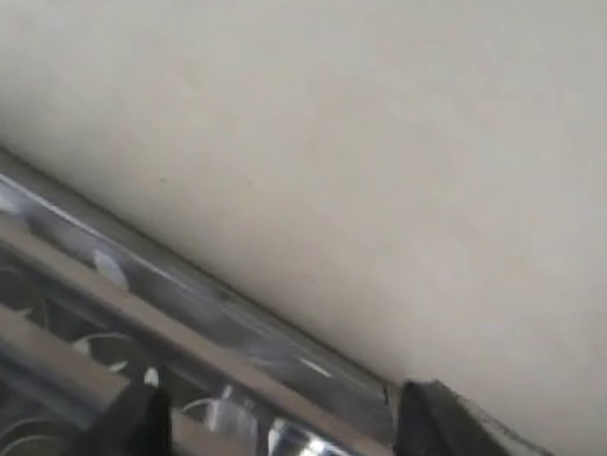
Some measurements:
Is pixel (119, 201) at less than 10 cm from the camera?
Nope.
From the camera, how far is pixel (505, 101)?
The image puts pixel (505, 101) at a depth of 20.6 cm.
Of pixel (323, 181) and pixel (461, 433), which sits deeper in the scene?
From the camera's viewpoint, the farther of pixel (323, 181) and pixel (461, 433) is pixel (323, 181).
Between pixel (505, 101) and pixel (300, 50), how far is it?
Going straight from pixel (300, 50) to pixel (505, 101) covers 5.2 cm.
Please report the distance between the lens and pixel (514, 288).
The distance between the lens and pixel (514, 288) is 21.5 cm.
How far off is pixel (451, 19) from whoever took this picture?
From the viewpoint of this photo, pixel (451, 19) is 20.3 cm away.
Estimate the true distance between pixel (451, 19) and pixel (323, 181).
The segment joining pixel (451, 19) and pixel (323, 181) has a length of 5.0 cm.
